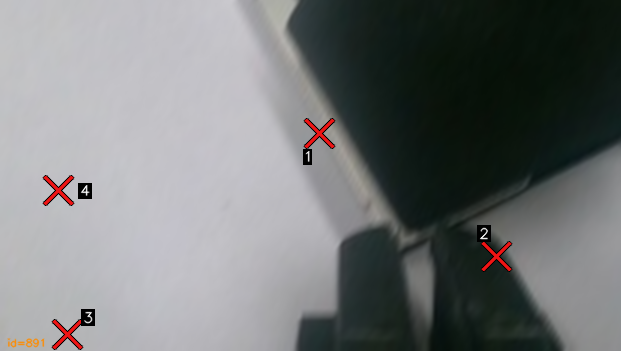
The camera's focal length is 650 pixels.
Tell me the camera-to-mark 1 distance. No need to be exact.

That's 13 centimetres.

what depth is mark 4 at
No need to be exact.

It's roughly 13 centimetres from the lens.

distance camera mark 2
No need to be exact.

Its depth is about 9 centimetres.

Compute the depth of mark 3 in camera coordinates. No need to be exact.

About 12 centimetres.

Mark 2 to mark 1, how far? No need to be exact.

They're about 5 centimetres apart.

